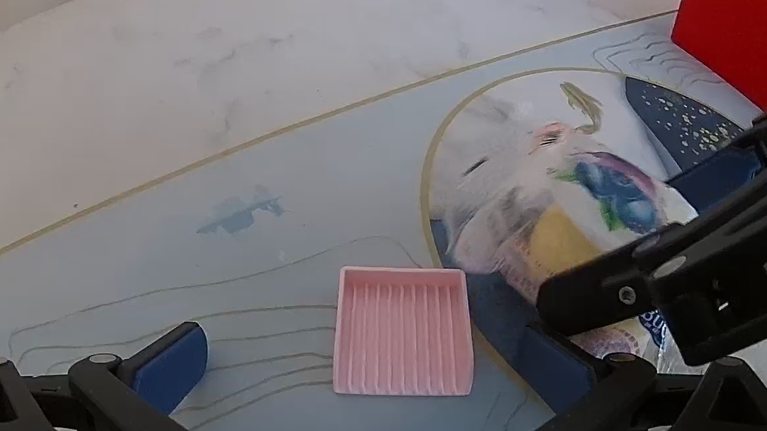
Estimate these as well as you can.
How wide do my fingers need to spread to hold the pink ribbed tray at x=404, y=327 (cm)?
~4.2 centimeters

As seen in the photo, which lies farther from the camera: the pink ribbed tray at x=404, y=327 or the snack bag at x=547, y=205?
the pink ribbed tray

